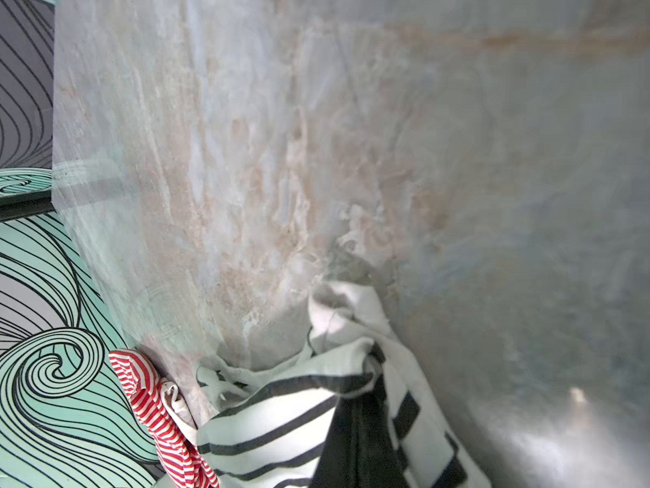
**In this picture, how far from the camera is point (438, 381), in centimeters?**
8.0 cm

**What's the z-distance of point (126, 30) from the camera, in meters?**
0.135 m

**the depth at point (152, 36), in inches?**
4.8 in

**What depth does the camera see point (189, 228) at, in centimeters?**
16.7 cm

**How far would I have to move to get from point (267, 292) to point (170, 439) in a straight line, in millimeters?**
357 mm

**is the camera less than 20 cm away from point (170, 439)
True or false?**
false

